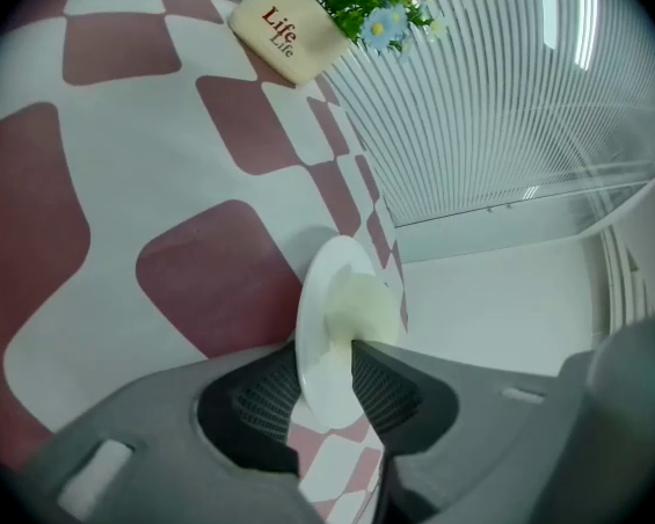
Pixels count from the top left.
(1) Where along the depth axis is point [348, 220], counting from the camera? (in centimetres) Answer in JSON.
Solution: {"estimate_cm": 19.2}
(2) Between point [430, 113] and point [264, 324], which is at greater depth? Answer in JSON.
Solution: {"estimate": "point [430, 113]"}
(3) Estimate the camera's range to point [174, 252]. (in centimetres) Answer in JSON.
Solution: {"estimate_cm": 6.2}
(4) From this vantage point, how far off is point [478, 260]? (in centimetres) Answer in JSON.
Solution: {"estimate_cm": 151.9}
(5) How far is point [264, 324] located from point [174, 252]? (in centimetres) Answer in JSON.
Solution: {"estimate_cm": 5.8}
